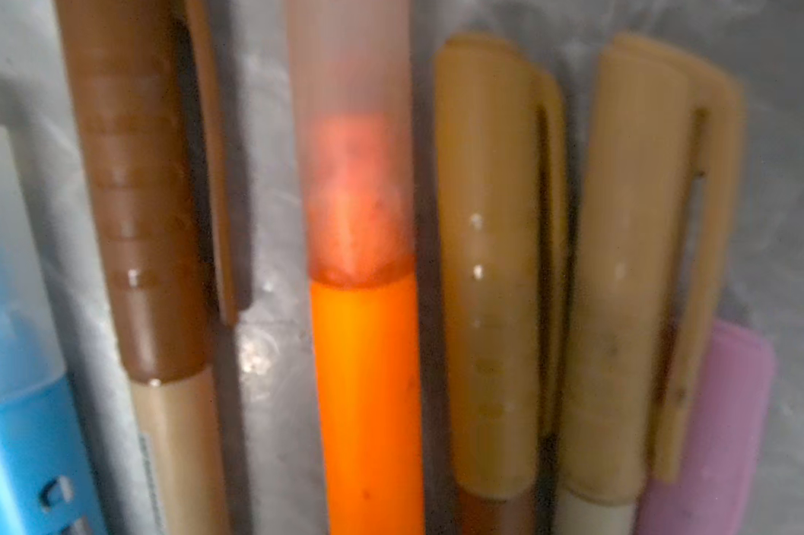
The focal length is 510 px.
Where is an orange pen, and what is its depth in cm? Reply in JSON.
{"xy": [379, 527], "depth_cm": 7.3}
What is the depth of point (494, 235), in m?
0.065
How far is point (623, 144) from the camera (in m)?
0.060
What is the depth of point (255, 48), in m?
0.070
